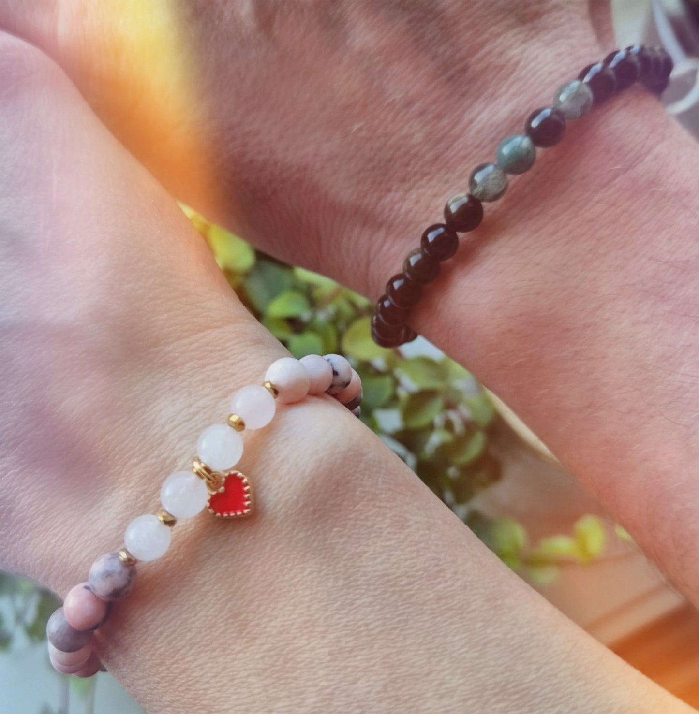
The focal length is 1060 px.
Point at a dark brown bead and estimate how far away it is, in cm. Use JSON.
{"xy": [545, 126], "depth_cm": 19.2}
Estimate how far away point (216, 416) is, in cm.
18.5
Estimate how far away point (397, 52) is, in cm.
20.4
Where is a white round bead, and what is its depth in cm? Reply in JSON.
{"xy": [184, 495], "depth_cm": 17.5}
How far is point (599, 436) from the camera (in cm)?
19.5
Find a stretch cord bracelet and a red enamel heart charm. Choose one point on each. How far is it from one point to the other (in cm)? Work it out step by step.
Stretch cord bracelet: pixel (192, 501), depth ≈ 17.5 cm
Red enamel heart charm: pixel (231, 497), depth ≈ 17.7 cm
Gap in the image plane ≈ 0.6 cm
Depth gap = 17.7 - 17.5 = 0.2 cm
Distance = √(gap in the image plane² + depth gap²) = √(0.6² + 0.2²) = 0.6 cm
